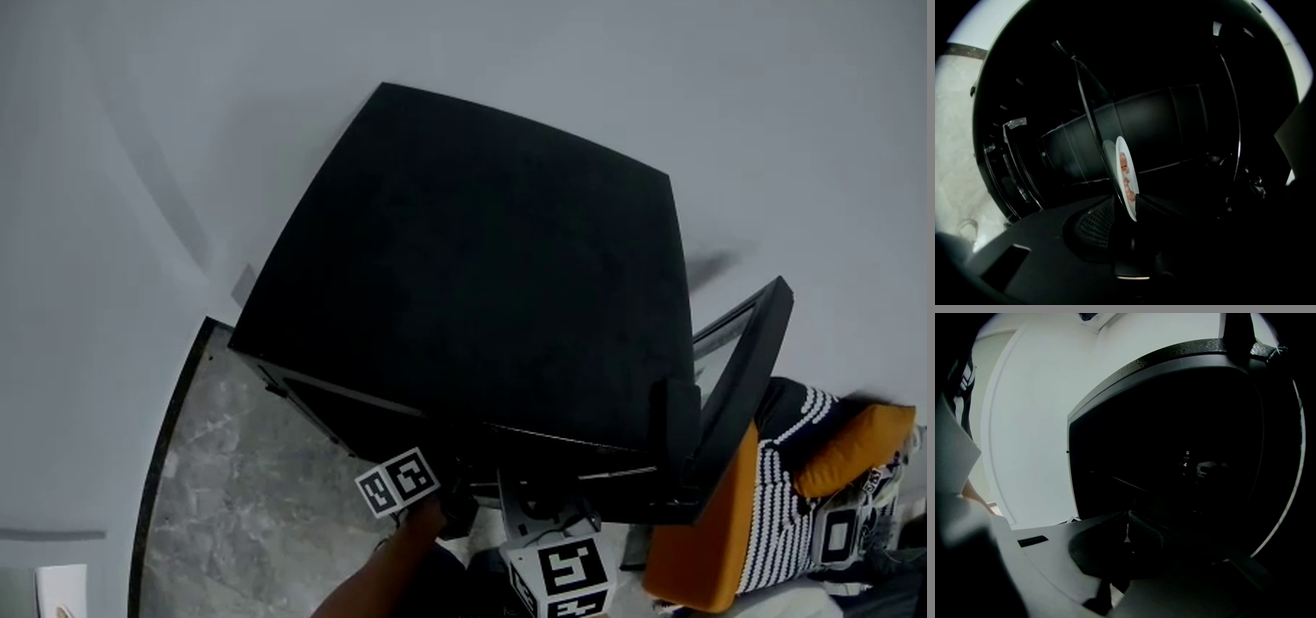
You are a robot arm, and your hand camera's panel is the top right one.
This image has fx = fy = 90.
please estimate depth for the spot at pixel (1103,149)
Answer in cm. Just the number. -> 11.2
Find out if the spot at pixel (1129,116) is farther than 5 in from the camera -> Yes.
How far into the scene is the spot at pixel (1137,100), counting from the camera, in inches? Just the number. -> 10.9
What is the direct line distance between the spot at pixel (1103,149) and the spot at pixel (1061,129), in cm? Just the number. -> 34.6
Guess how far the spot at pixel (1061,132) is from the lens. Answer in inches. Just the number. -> 13.2
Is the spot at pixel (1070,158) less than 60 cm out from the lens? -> Yes.
